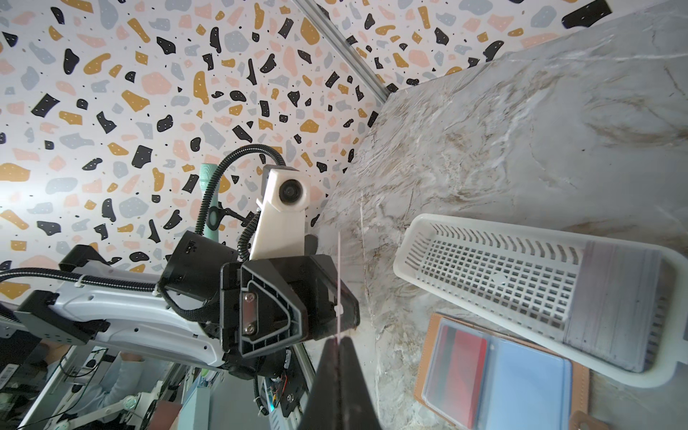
For my depth test, please say which of the spot at pixel 252,102 and the tan card holder seen at 495,376 is the farther object. The spot at pixel 252,102 is the farther one.
